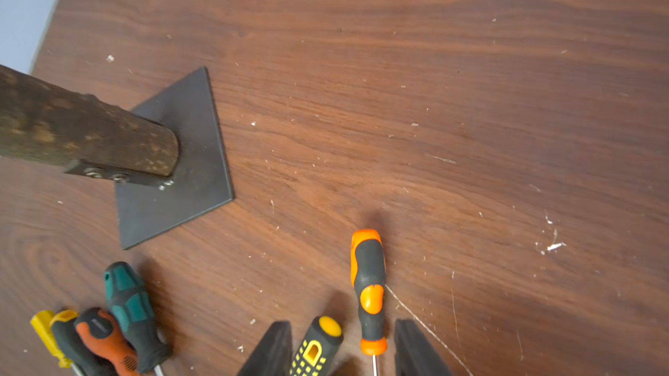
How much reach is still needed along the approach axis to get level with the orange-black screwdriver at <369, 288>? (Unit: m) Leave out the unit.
0.076

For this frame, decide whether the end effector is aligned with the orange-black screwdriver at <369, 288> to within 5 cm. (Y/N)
N

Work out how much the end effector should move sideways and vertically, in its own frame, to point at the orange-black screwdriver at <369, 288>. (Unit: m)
right: 0.021, down: 0.056

